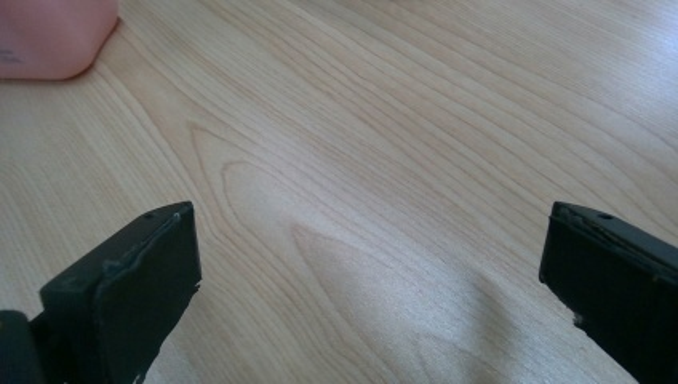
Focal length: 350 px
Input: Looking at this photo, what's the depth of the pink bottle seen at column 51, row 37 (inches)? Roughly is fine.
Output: That's 6 inches.
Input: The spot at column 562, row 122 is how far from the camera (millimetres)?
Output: The spot at column 562, row 122 sits about 149 millimetres away.
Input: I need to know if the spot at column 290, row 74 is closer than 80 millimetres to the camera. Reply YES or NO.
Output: NO.
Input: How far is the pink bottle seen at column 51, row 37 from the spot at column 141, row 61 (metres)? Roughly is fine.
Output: I get 0.04 metres.
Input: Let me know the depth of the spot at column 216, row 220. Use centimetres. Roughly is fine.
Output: It's 14 centimetres away.
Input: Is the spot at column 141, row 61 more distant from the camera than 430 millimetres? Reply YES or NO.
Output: NO.
